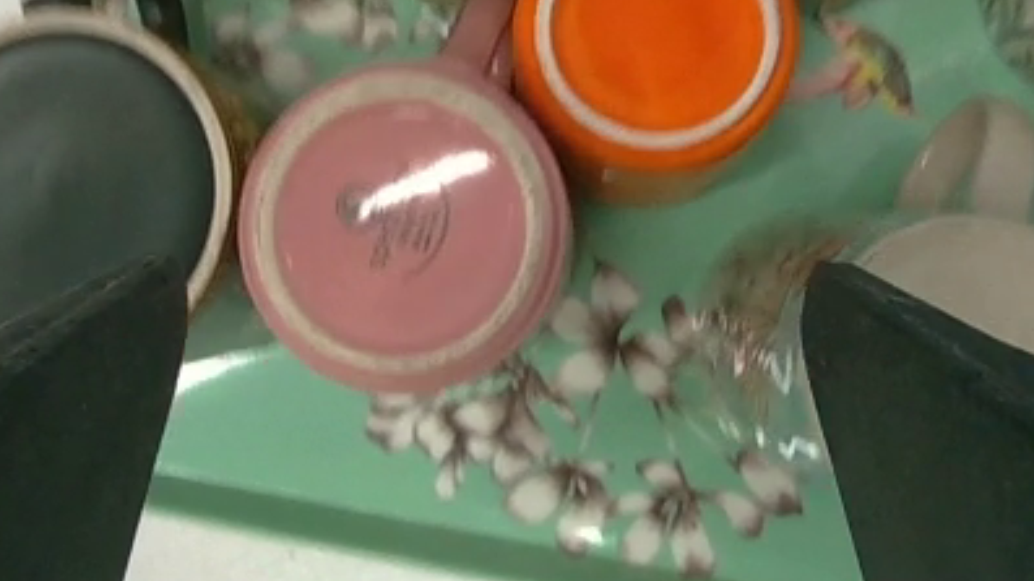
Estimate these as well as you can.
Is the width of the pink mug seen at (405, 209) over 6.4cm?
A. No
B. Yes
=> B
Moving the pink mug seen at (405, 209) horizontally to reach the orange mug seen at (655, 22): right or left?
A. right
B. left
=> A
If the robot picked up the pink mug seen at (405, 209), which horizontal direction would it need to carry it to reach the white handle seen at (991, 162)?
A. left
B. right
=> B
In the wrist camera image, which vertical direction is the white handle from the orange mug seen at (655, 22)? Pick down or up.
A. up
B. down
=> B
Picture-wise, does getting the orange mug seen at (655, 22) to the pink mug seen at (405, 209) require moving it down or up?
A. up
B. down
=> B
